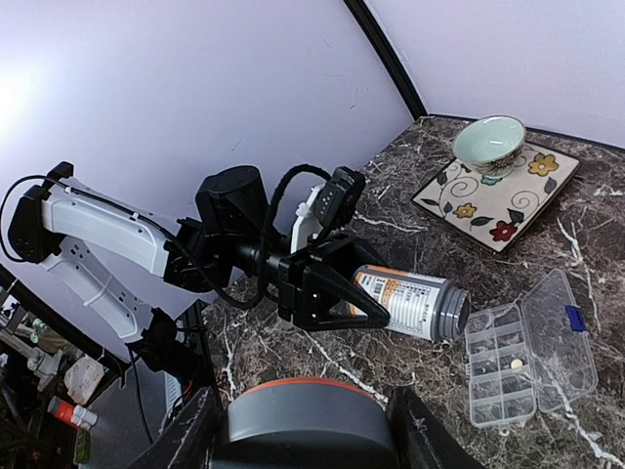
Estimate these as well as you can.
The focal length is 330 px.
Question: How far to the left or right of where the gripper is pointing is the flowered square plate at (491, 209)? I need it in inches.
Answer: Right 10.5 in.

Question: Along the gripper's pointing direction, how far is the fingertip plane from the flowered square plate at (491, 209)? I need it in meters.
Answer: About 0.337 m.

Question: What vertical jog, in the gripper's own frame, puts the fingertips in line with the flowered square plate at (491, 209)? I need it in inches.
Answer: Down 2.4 in.

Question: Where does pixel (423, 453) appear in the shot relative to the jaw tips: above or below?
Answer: Below.

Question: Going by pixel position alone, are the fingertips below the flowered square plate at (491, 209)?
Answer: Yes.

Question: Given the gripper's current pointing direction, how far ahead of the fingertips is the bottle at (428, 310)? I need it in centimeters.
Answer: About 13.2 cm.

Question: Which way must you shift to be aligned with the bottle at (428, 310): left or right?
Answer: Right.

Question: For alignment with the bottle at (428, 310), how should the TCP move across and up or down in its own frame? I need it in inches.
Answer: Right 3.8 in / down 2.7 in.

